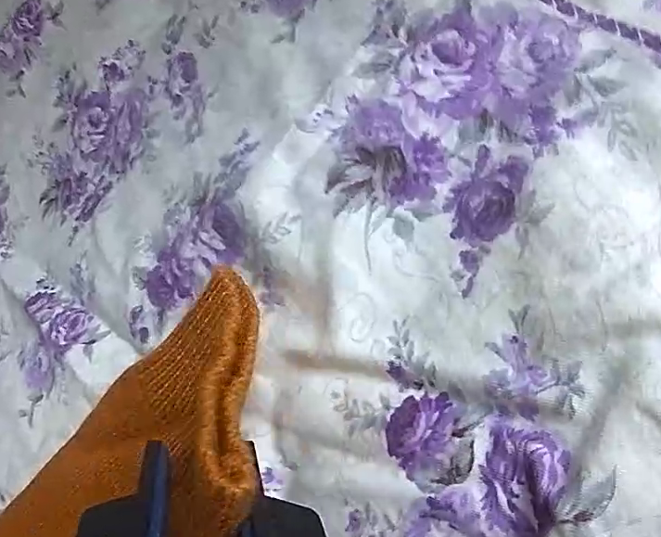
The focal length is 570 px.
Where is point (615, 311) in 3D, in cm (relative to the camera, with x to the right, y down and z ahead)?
(4.9, 0.6, 9.0)

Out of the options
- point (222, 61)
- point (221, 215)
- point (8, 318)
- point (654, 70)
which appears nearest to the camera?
point (654, 70)

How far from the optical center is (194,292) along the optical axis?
0.502ft

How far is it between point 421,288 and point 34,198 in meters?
0.18

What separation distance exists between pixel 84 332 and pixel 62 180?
3.02 inches

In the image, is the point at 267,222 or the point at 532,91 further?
the point at 267,222

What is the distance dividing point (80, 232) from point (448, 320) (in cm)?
14.7

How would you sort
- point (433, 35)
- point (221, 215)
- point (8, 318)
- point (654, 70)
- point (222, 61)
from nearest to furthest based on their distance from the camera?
1. point (654, 70)
2. point (433, 35)
3. point (221, 215)
4. point (222, 61)
5. point (8, 318)

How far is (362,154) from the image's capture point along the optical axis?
13.4cm

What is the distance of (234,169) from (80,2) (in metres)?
0.14

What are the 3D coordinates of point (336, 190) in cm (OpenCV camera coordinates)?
(0.2, -1.8, 13.5)

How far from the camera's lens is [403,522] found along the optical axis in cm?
9.8

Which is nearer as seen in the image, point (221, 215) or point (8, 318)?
point (221, 215)

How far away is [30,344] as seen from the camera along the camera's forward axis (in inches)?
7.59

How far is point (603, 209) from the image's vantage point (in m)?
0.10

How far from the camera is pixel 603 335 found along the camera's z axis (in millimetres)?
90

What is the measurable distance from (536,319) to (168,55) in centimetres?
16.5

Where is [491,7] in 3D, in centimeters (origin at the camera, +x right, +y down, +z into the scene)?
(4.1, -6.2, 12.4)

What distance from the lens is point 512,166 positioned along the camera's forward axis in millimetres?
110

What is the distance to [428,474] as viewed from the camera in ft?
0.33

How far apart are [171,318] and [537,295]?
0.10m

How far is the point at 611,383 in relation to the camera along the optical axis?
87 mm

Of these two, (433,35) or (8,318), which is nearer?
(433,35)
